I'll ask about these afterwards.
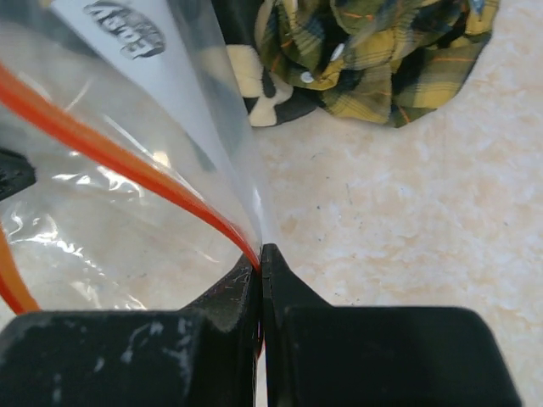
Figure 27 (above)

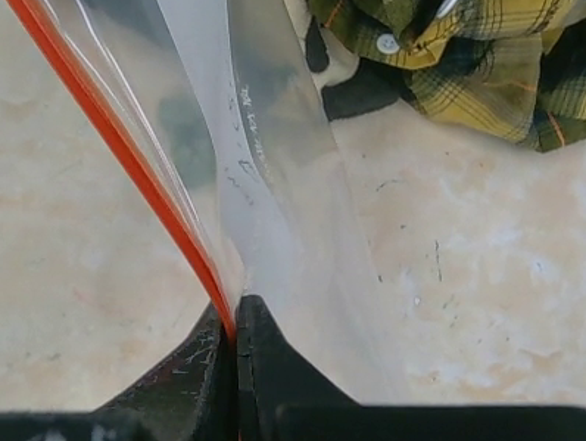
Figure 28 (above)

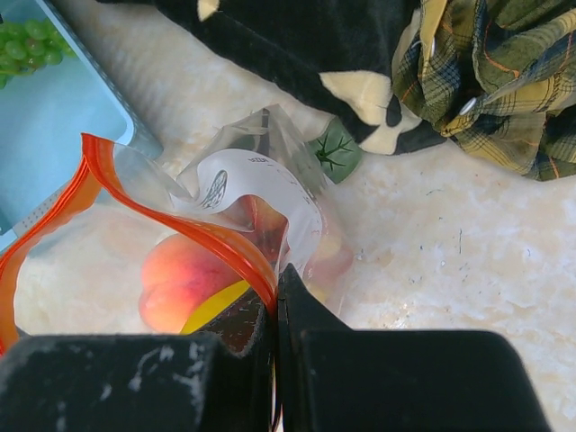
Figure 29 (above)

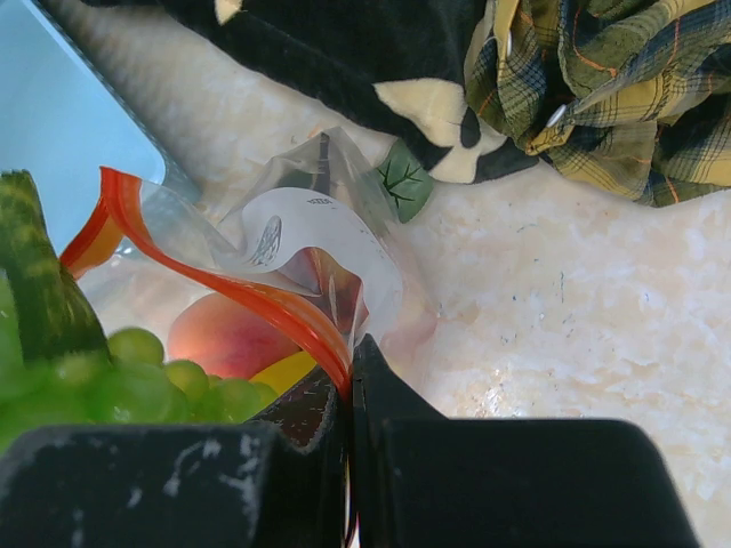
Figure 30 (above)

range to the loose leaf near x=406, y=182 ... 37 cm
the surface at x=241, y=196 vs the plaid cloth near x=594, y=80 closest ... The plaid cloth near x=594, y=80
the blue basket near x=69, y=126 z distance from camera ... 40 cm
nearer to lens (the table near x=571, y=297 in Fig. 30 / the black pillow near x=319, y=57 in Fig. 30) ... The black pillow
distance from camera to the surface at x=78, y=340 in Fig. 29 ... 3 cm
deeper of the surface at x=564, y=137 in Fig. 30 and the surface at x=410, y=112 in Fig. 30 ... The surface at x=410, y=112 in Fig. 30
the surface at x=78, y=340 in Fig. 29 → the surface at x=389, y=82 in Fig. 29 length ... 30 cm
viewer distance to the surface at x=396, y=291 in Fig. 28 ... 35 cm
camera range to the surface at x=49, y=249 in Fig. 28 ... 32 cm
